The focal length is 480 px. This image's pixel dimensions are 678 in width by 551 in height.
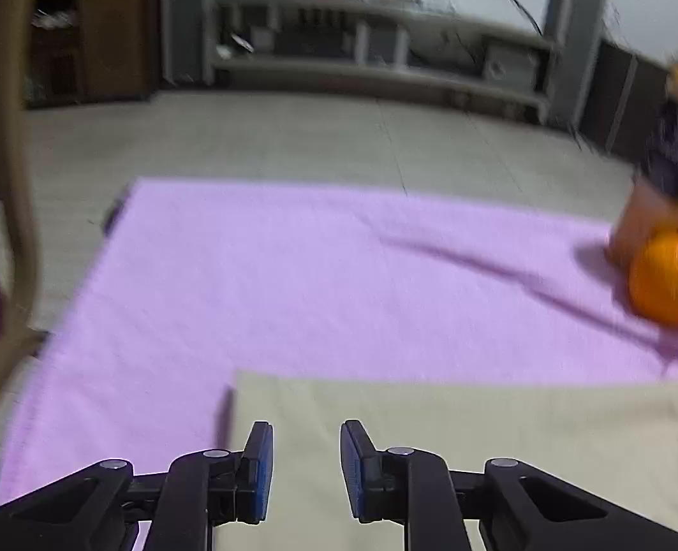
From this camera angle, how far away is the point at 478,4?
79.23 inches

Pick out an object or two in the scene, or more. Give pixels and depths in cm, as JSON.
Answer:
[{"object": "lilac towel", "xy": [309, 266], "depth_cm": 43.6}, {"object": "folded beige garment", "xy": [585, 439], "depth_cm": 30.2}]

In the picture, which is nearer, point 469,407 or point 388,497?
point 388,497

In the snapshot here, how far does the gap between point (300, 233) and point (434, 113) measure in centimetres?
187.6

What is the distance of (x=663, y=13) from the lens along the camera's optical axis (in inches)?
72.63

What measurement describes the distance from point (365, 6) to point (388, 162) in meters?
0.873

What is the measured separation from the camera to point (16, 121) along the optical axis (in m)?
0.318

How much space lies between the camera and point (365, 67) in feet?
6.549

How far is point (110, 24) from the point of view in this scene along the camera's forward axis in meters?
1.716

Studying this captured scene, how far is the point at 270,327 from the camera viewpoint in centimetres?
36.7

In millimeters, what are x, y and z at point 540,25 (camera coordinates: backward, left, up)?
(-2052, -1047, 1308)

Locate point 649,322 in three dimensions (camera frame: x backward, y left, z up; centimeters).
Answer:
(-41.3, -32.2, -4.0)

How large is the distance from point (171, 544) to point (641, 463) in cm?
35.2

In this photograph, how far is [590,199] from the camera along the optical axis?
161.8 cm

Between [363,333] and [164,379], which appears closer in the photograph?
[164,379]

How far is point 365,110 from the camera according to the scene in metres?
2.023

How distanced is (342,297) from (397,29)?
1933 millimetres

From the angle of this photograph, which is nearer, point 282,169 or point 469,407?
point 469,407
